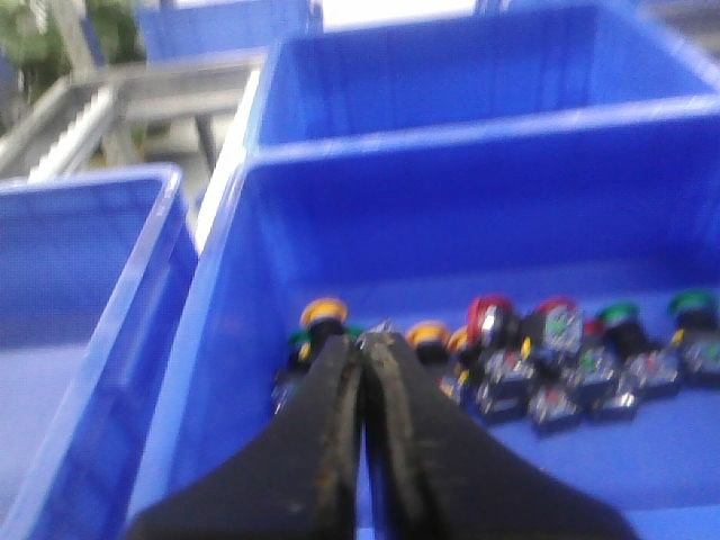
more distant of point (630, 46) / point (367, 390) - point (630, 46)
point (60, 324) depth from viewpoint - 0.55 meters
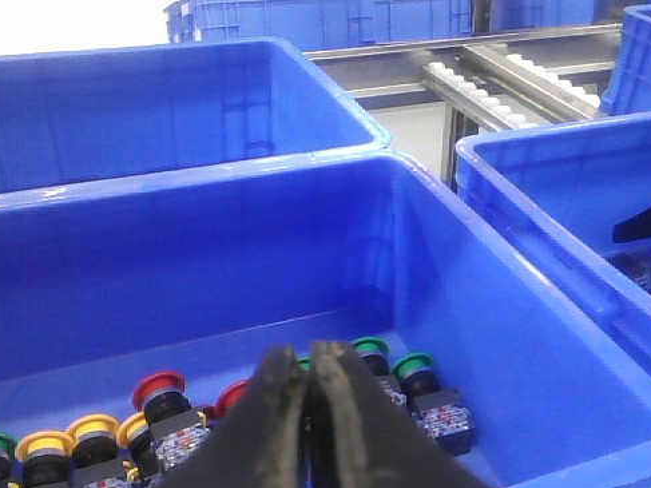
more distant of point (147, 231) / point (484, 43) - point (484, 43)
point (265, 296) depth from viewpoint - 0.57 meters
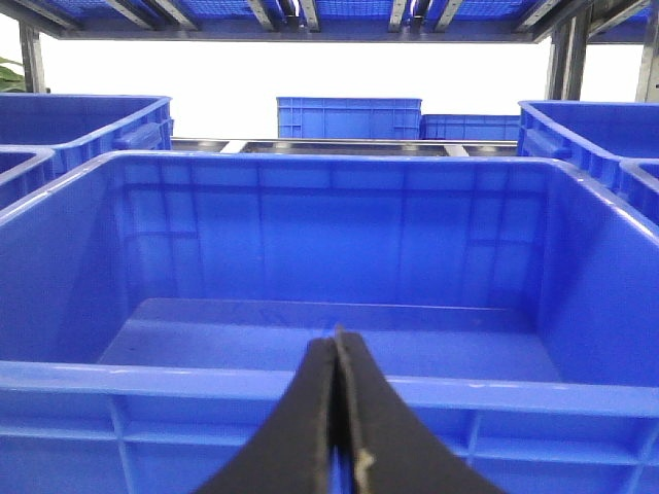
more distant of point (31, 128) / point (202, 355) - point (31, 128)
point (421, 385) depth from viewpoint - 0.19 meters
